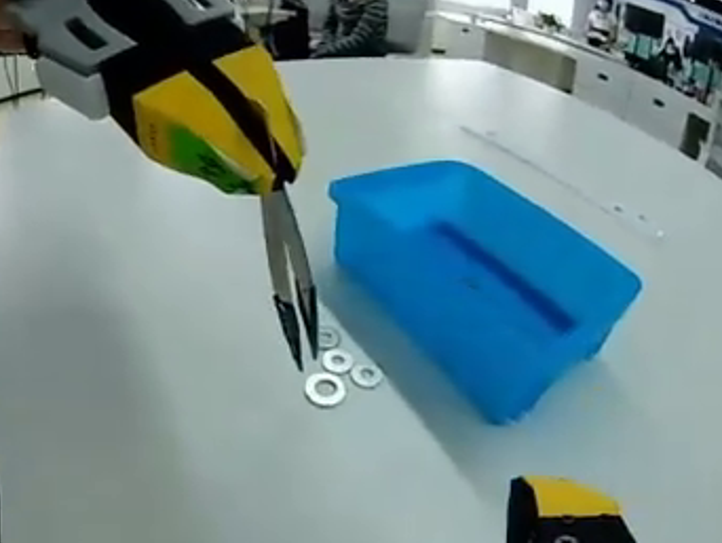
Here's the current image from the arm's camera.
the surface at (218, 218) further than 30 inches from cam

no

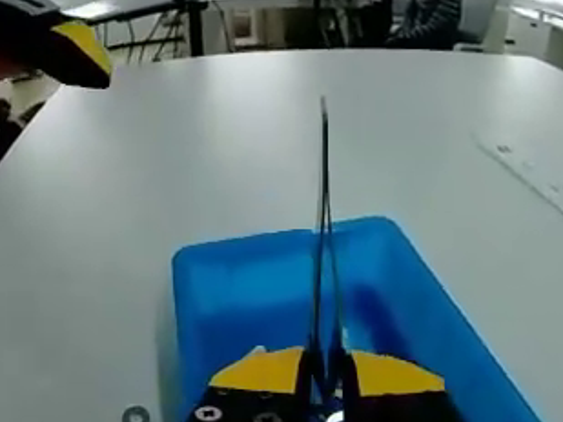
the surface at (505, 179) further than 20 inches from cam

no

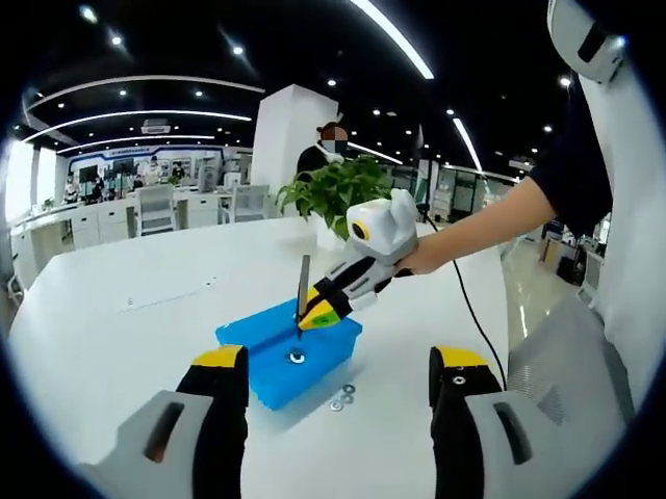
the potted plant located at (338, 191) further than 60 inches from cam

no

